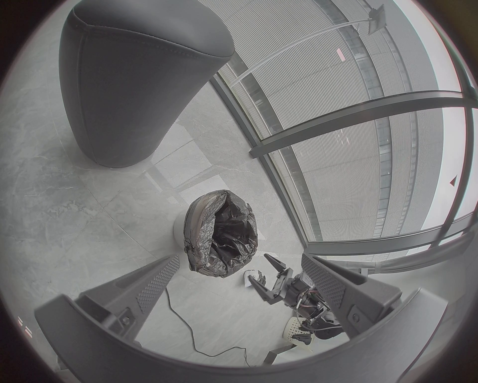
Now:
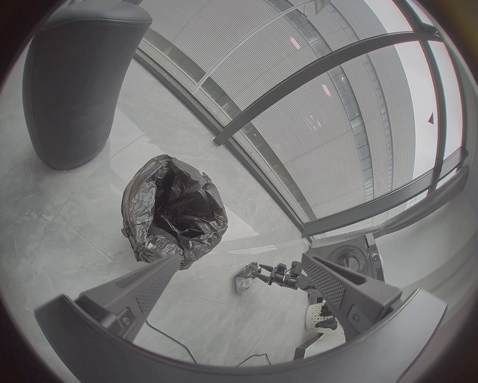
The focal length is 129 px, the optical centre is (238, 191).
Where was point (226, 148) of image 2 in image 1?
[258, 161]
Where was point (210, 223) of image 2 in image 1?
[245, 245]
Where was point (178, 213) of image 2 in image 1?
[218, 230]
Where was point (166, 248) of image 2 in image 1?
[216, 265]
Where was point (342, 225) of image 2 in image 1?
[343, 254]
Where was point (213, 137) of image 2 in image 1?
[250, 148]
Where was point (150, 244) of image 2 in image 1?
[208, 264]
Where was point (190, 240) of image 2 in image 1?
[231, 259]
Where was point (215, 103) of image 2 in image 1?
[258, 116]
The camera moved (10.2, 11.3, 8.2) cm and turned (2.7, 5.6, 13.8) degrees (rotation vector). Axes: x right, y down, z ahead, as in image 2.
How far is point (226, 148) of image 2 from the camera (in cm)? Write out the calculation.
In image 1: (258, 161)
Lens distortion: small
With the camera's turn undone = (258, 161) rotated by (-2.7, -5.6, -13.8) degrees = (238, 165)
Disparity in y = 165 - 148 = 17 px
Pixels from centre = 165 - 191 = -26 px
Depth = (focal length * move down - pixels from centre * move ahead) / disparity = (129 * 11.3 - (-26) * 8.2) / 17 = (1457.7 - (-213.2)) / 17 = 1670.9 / 17 = 98.3 cm
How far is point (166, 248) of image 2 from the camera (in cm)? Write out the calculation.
In image 1: (216, 265)
Lens distortion: too large to triangulate
Estimated depth: about 21.7 cm
